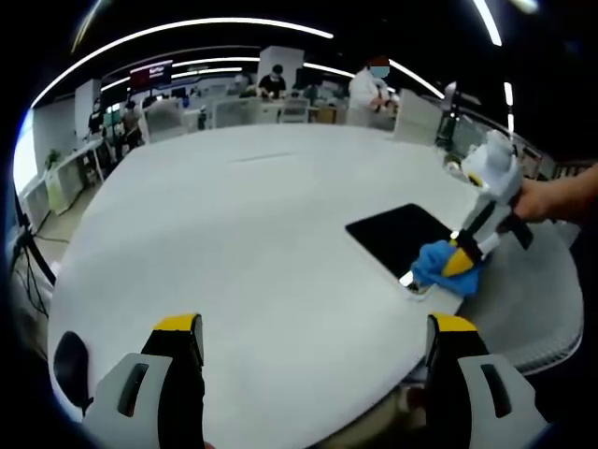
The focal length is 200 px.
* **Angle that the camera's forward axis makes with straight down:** 53 degrees
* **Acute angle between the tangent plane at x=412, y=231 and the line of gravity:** 89 degrees
